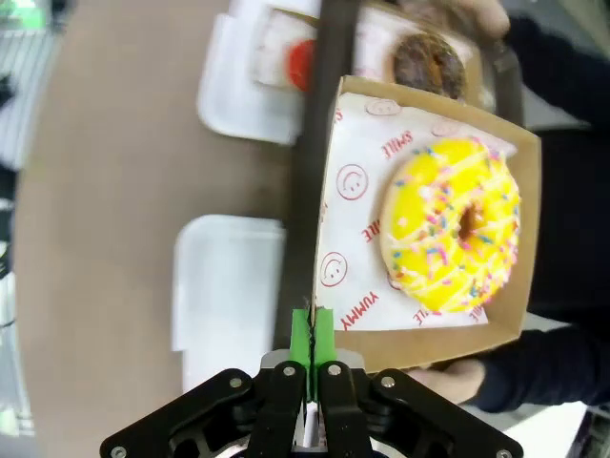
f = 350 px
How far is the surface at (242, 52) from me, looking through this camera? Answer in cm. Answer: I'd estimate 44.1 centimeters.
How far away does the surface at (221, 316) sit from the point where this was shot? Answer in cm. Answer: That's 45.8 centimeters.
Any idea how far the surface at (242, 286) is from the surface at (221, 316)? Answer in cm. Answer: Around 5.1 centimeters, point to point.
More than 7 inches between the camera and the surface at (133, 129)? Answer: Yes.
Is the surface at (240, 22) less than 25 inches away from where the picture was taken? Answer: Yes.
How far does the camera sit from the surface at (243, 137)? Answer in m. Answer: Approximately 0.461 meters.
